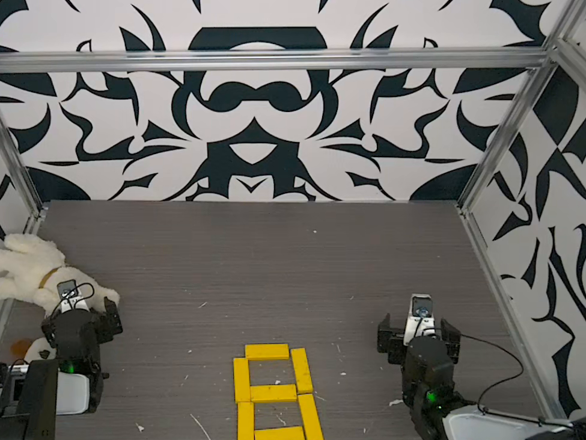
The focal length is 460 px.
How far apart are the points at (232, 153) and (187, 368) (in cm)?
54.1
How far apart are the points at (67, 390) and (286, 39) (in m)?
0.771
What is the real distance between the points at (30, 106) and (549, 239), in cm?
117.0
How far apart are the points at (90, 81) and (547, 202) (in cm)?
101.6
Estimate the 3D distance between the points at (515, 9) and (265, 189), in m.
0.655
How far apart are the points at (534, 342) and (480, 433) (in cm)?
56.0
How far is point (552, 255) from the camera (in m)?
0.953
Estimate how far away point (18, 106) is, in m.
1.041
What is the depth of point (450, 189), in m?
1.260
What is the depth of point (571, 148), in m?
0.904
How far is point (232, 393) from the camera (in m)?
0.895
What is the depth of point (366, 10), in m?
0.889
